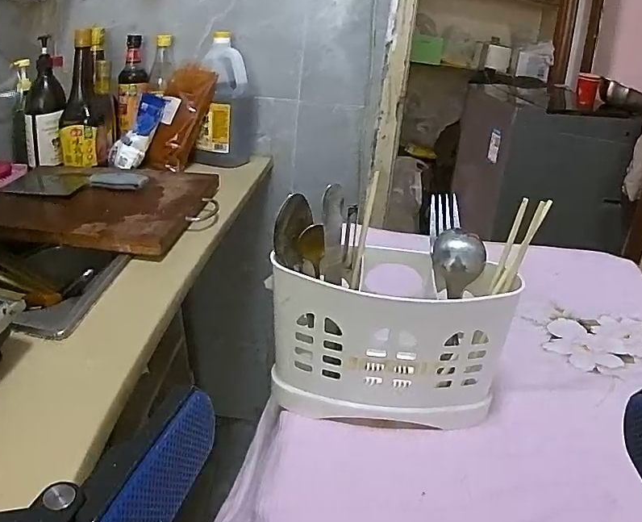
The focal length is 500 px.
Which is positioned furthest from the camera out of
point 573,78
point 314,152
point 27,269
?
point 573,78

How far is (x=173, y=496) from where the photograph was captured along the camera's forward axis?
0.09 m

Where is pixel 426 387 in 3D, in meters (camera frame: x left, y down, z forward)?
(-0.078, 0.097, 0.365)

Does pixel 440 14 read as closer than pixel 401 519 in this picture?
No

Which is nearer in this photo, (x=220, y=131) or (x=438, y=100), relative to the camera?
(x=220, y=131)

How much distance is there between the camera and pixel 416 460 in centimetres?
35.3

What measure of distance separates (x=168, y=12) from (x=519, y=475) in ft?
3.22

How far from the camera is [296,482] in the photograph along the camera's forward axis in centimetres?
33.4

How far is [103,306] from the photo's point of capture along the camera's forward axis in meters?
0.49

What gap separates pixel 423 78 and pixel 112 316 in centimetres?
191.5

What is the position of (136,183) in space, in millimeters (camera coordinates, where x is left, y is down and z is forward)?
(278, -111, 701)

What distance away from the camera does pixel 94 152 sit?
2.701ft

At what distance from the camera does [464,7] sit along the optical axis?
1999 mm

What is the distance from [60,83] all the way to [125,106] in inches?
6.00

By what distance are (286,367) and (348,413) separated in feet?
0.20

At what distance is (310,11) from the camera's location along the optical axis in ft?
2.86

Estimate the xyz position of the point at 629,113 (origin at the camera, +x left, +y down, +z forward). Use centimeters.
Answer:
(-93.7, -46.4, 127.1)

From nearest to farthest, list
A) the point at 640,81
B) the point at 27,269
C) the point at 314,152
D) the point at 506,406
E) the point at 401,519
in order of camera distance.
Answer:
the point at 401,519 < the point at 506,406 < the point at 27,269 < the point at 314,152 < the point at 640,81

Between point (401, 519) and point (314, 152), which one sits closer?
point (401, 519)

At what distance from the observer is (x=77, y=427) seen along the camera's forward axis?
346 mm

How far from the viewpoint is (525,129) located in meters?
1.26

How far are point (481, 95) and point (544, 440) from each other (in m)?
1.41

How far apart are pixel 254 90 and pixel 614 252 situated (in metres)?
1.23
